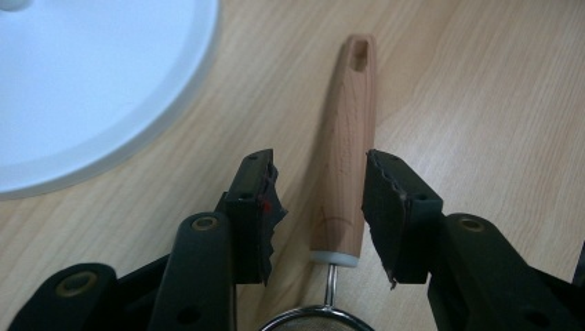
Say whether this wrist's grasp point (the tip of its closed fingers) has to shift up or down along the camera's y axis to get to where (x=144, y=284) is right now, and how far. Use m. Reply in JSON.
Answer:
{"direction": "down", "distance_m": 0.018}

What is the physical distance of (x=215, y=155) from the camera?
6.01 inches

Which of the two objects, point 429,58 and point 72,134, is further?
point 429,58

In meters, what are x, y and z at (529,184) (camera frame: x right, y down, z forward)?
(0.128, 0.010, 0.160)

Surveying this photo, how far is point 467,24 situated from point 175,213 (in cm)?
20.2

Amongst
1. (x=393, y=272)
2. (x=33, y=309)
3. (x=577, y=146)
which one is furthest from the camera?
(x=577, y=146)

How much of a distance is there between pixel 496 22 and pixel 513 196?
110 millimetres

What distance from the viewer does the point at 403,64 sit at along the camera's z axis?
174 millimetres

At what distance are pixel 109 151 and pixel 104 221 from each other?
34 mm

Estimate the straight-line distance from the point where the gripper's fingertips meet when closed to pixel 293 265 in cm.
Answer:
5.0

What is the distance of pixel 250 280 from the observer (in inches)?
3.04

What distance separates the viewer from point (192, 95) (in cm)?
15.8

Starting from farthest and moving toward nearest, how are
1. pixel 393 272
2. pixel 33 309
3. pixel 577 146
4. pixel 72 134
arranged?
pixel 577 146 > pixel 72 134 > pixel 393 272 > pixel 33 309

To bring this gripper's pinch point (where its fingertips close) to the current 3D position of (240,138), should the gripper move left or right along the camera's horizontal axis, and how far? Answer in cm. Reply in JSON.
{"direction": "left", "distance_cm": 3.7}

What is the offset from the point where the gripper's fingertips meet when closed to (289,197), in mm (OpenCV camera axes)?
(-11, 9, 36)

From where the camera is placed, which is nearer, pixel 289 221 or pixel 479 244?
pixel 479 244

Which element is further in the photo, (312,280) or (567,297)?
(312,280)

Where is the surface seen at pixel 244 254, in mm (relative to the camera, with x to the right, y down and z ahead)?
(-12, 23, 76)

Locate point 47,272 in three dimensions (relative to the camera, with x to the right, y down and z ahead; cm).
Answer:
(-11.0, 4.8, 13.4)

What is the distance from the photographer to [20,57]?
14.8 cm

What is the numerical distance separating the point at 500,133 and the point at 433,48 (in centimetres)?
6.2

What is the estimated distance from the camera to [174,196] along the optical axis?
0.146 meters

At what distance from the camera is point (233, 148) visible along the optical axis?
15.4 centimetres

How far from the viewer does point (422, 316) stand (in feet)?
0.459

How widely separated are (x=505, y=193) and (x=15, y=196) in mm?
242

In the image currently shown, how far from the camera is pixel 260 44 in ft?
0.559

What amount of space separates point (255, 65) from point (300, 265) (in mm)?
109
